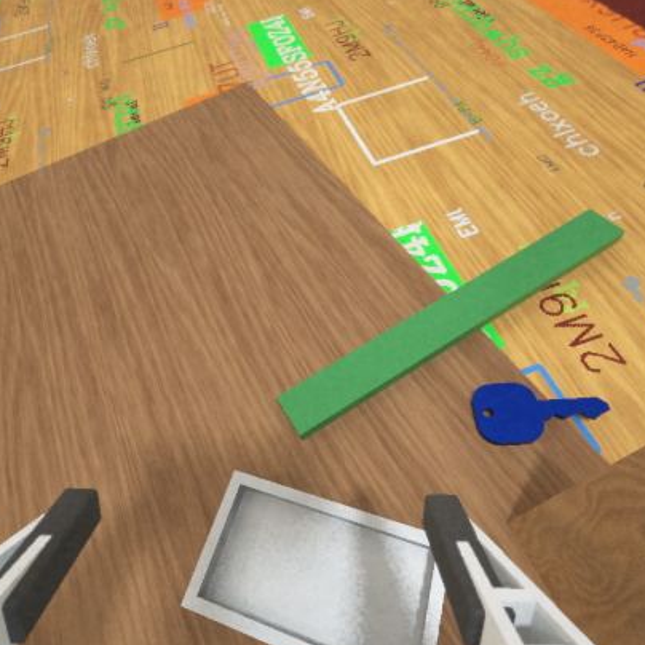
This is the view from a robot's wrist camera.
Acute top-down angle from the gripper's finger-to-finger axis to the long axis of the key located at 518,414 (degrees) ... 1
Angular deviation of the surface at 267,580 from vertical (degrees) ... 90
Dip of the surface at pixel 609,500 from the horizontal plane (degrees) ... 61
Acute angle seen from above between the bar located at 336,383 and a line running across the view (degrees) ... 32
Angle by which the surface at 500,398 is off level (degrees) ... 0
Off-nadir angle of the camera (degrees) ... 33
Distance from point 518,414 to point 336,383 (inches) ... 2.8
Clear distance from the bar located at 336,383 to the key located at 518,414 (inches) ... 0.8
